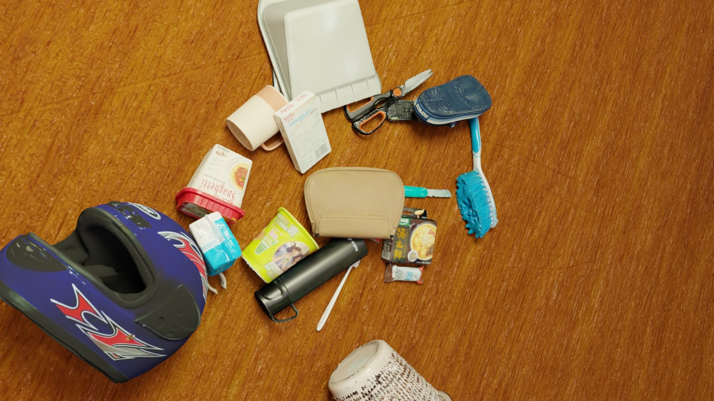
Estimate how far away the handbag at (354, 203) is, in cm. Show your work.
Endpoints: (304, 199), (404, 199)
Actual span ≈ 20.7 cm
Span in the image = 404 - 304 = 100 px
Focal length ≈ 510 px
Depth = focal length · actual span / span in the image = 510 · 20.7 / 100 = 105.6 cm
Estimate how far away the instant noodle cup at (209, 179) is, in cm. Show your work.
Endpoints: (230, 149), (196, 218)
Actual span ≈ 14.3 cm
Span in the image = √((230 - 196)² + (218 - 149)²) = 77 px
Depth = focal length · actual span / span in the image = 510 · 14.3 / 77 = 94.7 cm
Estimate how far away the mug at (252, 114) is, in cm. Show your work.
Endpoints: (239, 143), (287, 102)
Actual span ≈ 12.4 cm
Span in the image = √((287 - 239)² + (143 - 102)²) = 63 px
Depth = focal length · actual span / span in the image = 510 · 12.4 / 63 = 100.4 cm
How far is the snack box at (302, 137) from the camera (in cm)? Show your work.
Endpoints: (292, 100), (317, 163)
Actual span ≈ 13.5 cm
Span in the image = √((317 - 292)² + (163 - 100)²) = 68 px
Depth = focal length · actual span / span in the image = 510 · 13.5 / 68 = 101.2 cm
